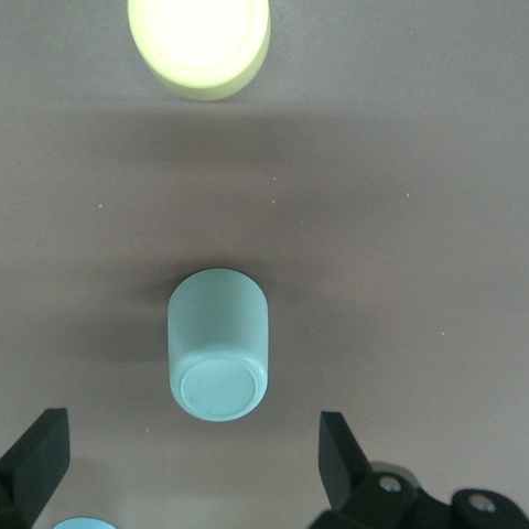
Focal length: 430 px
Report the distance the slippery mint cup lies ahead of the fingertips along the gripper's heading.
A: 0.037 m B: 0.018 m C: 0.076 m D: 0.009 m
C: 0.076 m
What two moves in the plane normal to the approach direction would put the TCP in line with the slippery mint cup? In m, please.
right 0.007 m, then up 0.008 m
